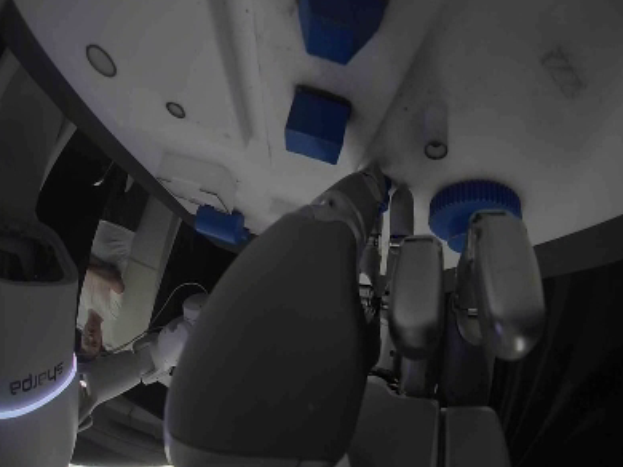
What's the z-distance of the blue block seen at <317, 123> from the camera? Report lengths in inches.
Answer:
2.8 inches
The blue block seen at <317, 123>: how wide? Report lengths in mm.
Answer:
20 millimetres
